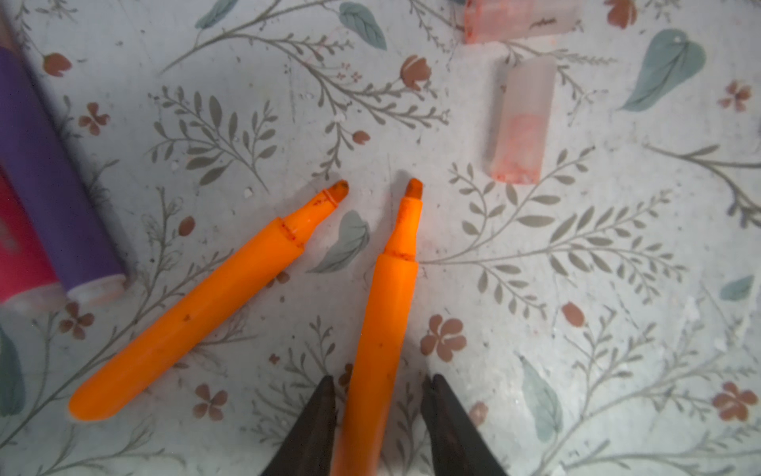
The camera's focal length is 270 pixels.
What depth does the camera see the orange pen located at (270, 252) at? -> 0.090 m
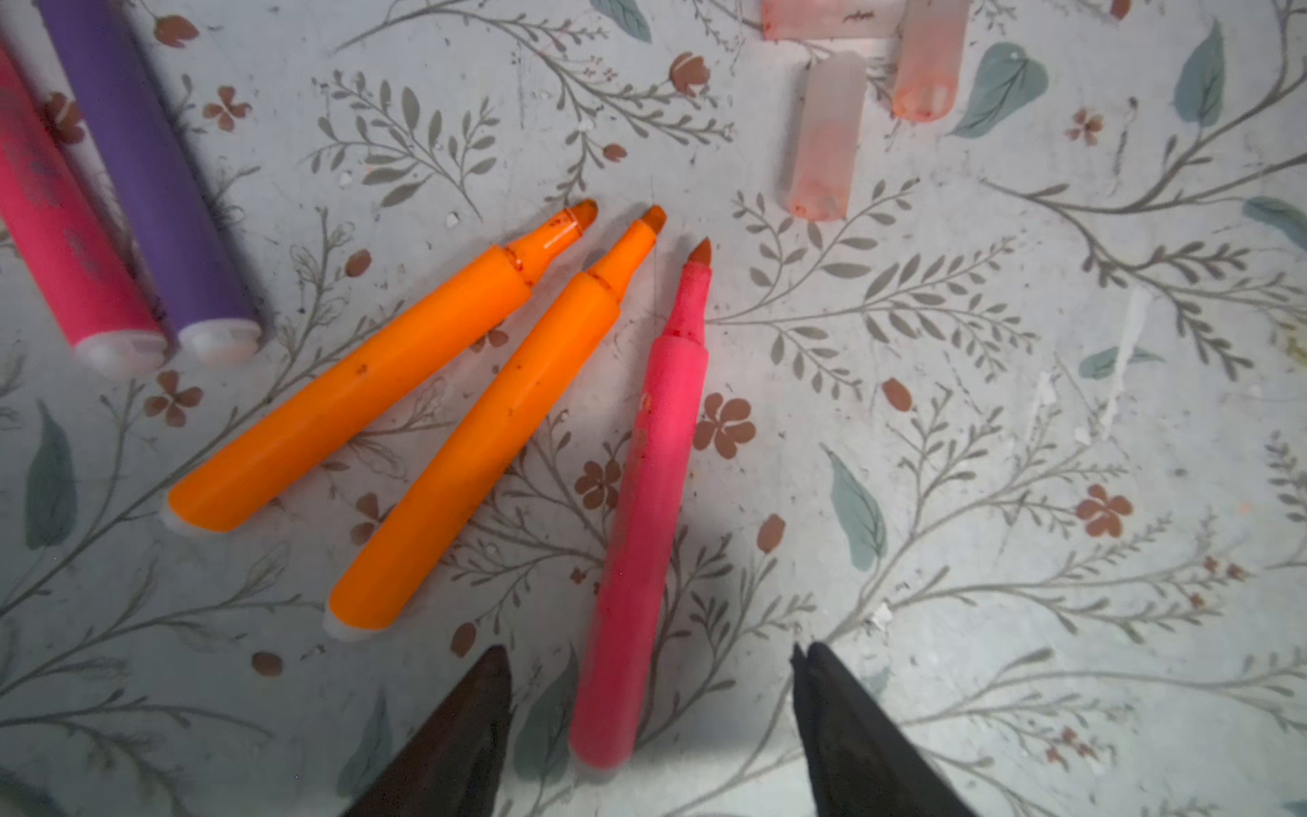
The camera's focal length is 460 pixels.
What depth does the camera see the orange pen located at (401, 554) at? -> 0.106 m
